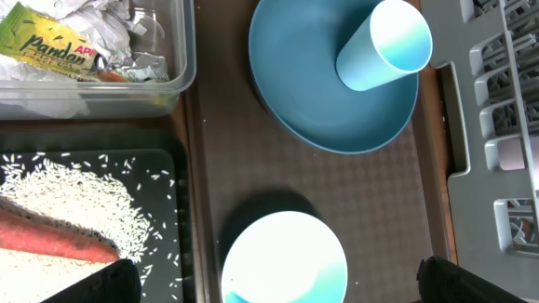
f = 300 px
Query: Say right or left: which way should the orange carrot move to be centred horizontally in this photo? Format: JSON
Result: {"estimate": "right"}
Query: Determine if the orange carrot sits right or left of the white bowl located at (284,273) in the picture. Format: JSON
Result: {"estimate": "left"}
Query: Are my jaws positioned on the right of the yellow-green wrapper? Format: JSON
Result: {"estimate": true}
Query: In the image, is the white bowl located at (284,273) down or up with respect to the yellow-green wrapper? Format: JSON
Result: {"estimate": "down"}
Query: vertically in the picture, does the yellow-green wrapper go down or up to reach the orange carrot? Format: JSON
Result: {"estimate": "down"}
